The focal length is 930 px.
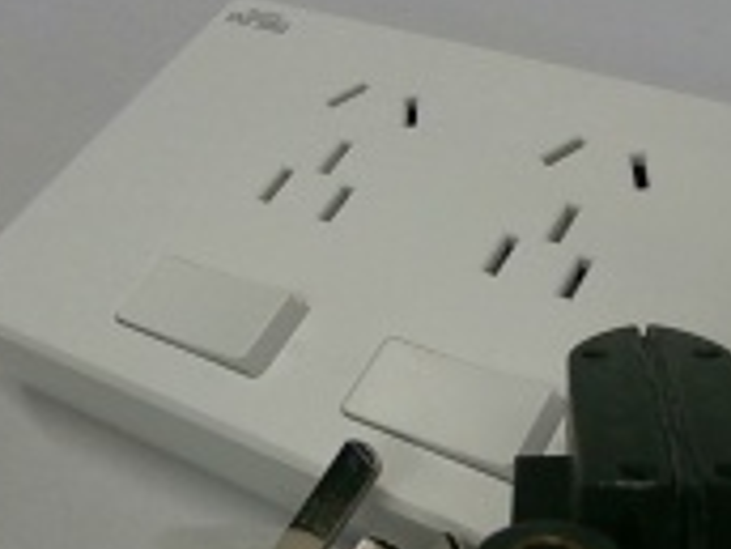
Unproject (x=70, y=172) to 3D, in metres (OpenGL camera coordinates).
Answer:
(-0.052, 0.018, -0.185)

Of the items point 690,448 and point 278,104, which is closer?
point 690,448

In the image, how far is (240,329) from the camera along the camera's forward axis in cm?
14.5

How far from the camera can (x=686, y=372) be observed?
8.8 cm

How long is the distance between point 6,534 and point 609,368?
11.9 cm

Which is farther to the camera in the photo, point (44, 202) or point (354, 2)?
point (354, 2)

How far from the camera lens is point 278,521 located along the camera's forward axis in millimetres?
155

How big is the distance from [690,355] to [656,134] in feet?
0.224

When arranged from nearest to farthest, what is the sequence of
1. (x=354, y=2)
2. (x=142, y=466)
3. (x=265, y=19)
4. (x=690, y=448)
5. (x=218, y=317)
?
(x=690, y=448)
(x=218, y=317)
(x=142, y=466)
(x=265, y=19)
(x=354, y=2)

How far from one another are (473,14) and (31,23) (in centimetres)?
12.0

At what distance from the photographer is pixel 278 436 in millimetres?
134

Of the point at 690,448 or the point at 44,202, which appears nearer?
the point at 690,448

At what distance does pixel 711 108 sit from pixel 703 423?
87 millimetres

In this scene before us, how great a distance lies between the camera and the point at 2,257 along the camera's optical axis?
17.4 cm

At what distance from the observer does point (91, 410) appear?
172 mm

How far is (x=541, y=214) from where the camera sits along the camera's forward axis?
145 millimetres

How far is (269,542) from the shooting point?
4.96 inches

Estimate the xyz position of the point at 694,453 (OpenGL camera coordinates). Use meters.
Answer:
(0.028, -0.015, -0.075)

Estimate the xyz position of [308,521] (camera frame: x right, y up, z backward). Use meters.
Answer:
(-0.007, -0.031, -0.119)

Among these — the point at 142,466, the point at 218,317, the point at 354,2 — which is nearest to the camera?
the point at 218,317

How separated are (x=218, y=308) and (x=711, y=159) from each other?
8.1 centimetres

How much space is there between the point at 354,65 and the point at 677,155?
0.066 m

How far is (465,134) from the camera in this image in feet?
0.532
